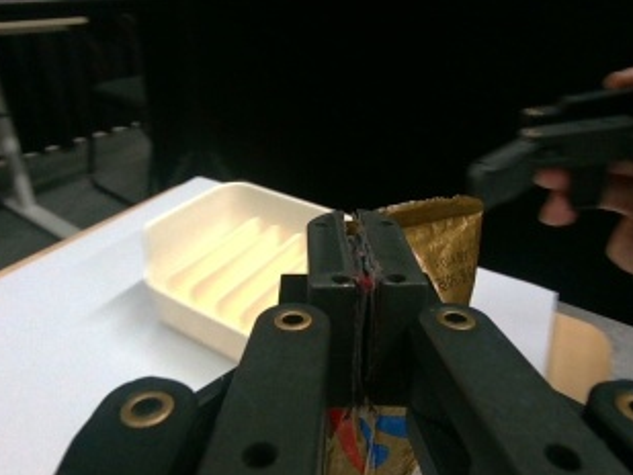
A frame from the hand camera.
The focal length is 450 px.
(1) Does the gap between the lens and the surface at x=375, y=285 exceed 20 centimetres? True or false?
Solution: False
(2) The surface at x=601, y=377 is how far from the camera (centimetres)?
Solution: 42 centimetres
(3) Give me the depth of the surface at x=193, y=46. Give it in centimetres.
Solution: 126 centimetres
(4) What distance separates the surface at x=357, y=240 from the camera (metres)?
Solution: 0.10 metres
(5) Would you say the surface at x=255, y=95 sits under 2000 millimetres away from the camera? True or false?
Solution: True
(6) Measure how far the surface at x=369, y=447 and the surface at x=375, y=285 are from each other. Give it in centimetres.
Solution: 4 centimetres
